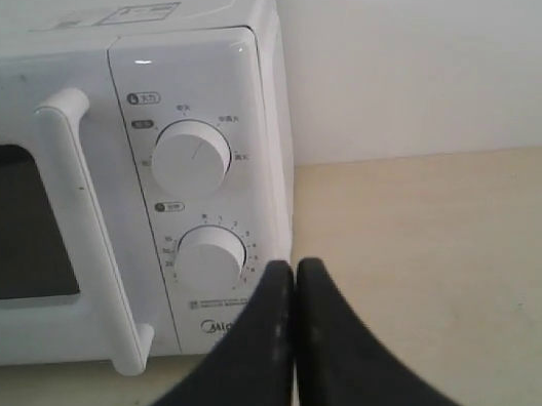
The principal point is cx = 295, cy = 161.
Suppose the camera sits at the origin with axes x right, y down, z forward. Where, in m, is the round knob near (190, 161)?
(-0.060, 0.001, 0.292)
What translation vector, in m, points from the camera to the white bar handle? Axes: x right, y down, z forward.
(-0.121, -0.023, 0.261)
